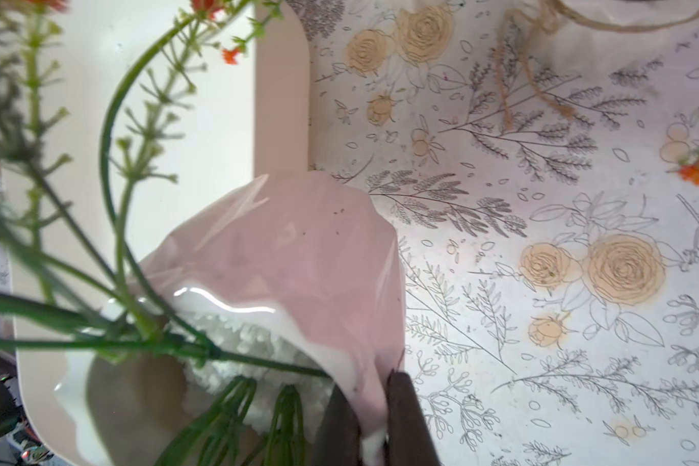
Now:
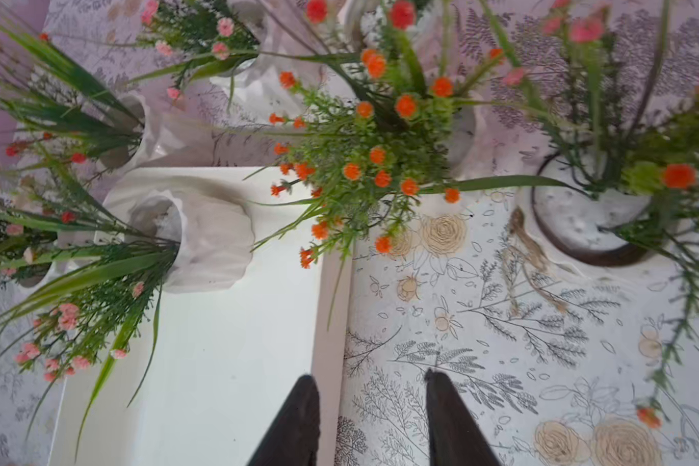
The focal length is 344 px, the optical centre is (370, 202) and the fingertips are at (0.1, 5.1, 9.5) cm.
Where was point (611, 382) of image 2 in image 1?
[618, 196]
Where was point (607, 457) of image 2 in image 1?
[601, 275]
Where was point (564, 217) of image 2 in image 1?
out of view
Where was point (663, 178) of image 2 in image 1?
out of view
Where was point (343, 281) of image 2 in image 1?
[300, 103]
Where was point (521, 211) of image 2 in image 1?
out of view
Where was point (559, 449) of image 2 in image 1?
[546, 271]
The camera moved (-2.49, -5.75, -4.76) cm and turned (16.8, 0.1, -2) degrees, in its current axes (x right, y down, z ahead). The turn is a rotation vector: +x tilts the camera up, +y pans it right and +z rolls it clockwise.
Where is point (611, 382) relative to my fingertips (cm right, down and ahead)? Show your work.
In image 1: (618, 196)
Lens distortion: small, but non-square pixels can throw off triangulation
Estimated depth: about 23.7 cm
Right of the camera: about 16.7 cm
Down from the camera: about 11.6 cm
From the fingertips = (right, down, depth) - fingertips = (16.7, 11.6, 23.7) - (0.1, 5.1, 9.5) = (16.6, 6.5, 14.2) cm
Between the fingers? no
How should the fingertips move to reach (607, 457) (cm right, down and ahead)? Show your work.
In image 1: (601, 275)
Lens distortion: small, but non-square pixels can throw off triangulation
Estimated depth: about 23.0 cm
Right of the camera: about 16.0 cm
Down from the camera: about 16.0 cm
From the fingertips = (right, down, depth) - fingertips = (16.0, 16.0, 23.0) - (0.1, 5.1, 9.5) = (15.9, 10.9, 13.5) cm
Between the fingers? no
